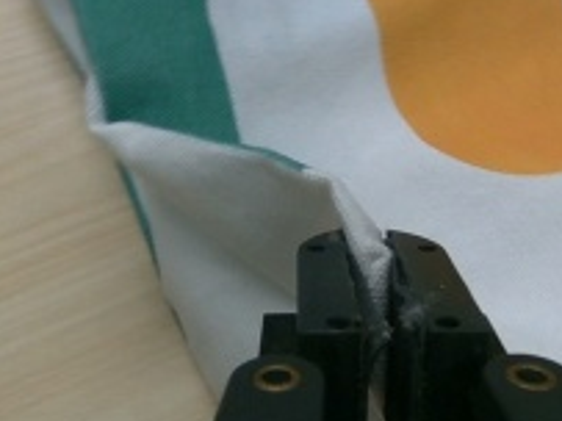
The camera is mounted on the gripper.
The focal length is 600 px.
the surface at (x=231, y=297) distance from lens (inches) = 5.2
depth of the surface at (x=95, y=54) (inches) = 7.2
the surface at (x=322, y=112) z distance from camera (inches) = 7.0
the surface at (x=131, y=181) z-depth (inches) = 6.8
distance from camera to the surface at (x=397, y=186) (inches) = 6.4
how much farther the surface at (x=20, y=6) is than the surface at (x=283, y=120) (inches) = 2.9
